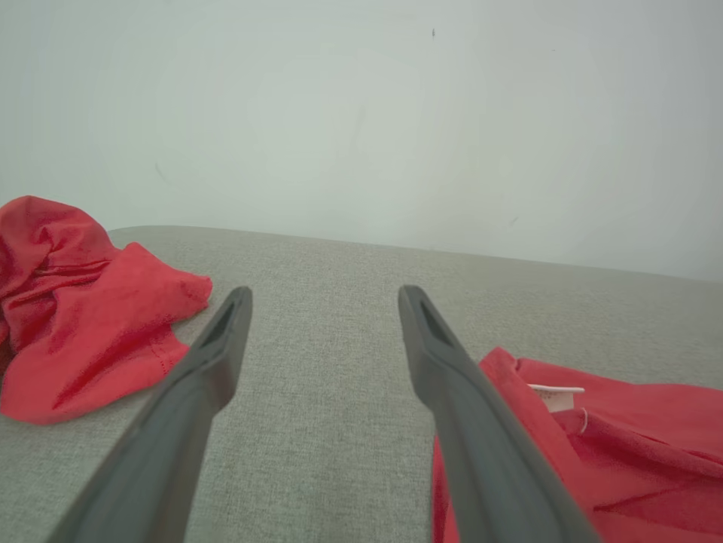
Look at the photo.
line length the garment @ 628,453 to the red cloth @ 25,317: 355 millimetres.
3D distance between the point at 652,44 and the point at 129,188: 802 millimetres.
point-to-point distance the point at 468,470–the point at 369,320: 233 millimetres.
